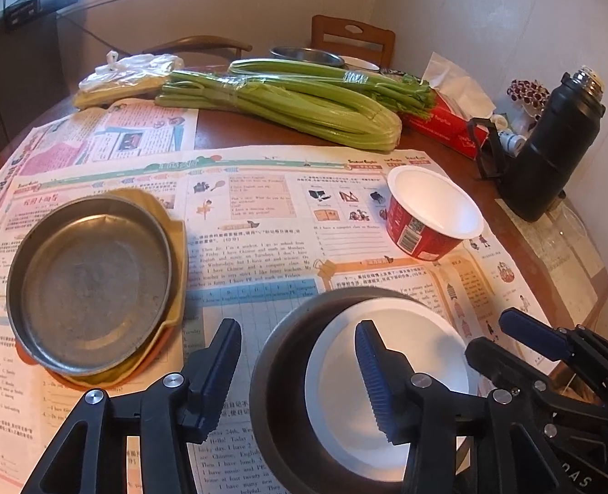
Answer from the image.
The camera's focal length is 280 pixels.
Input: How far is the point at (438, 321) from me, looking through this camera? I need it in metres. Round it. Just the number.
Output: 0.16
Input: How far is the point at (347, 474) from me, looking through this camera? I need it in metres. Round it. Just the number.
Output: 0.11
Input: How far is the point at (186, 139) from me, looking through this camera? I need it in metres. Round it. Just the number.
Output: 0.33
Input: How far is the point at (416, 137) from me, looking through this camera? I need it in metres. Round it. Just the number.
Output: 0.46
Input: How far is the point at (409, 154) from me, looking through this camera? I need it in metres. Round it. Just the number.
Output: 0.41
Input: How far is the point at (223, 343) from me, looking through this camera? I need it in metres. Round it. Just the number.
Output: 0.10
